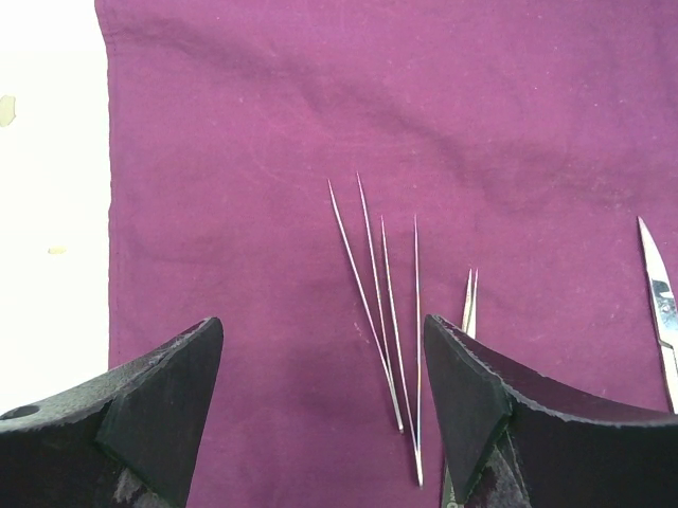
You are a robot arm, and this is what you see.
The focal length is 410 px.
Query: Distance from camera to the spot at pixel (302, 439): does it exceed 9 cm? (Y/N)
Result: Y
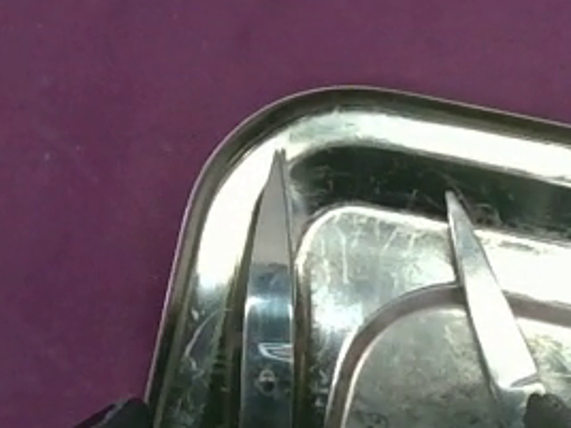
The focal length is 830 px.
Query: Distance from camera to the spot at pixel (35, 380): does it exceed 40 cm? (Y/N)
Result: N
